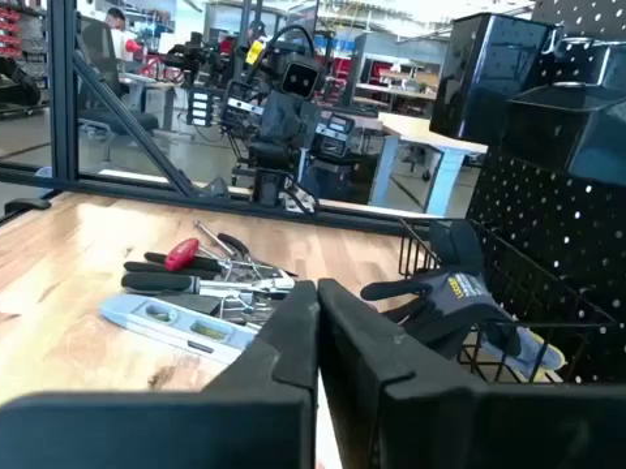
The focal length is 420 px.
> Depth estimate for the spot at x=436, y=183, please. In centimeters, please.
Estimated at 221.6 cm.
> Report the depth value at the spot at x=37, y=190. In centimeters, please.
The spot at x=37, y=190 sits about 67.7 cm away.
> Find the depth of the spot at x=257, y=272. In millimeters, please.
About 506 mm.
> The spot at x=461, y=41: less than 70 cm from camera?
Yes
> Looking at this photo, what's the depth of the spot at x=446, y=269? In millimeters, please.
Looks like 405 mm.
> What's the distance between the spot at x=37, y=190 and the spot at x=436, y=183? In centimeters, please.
About 189.6 cm.
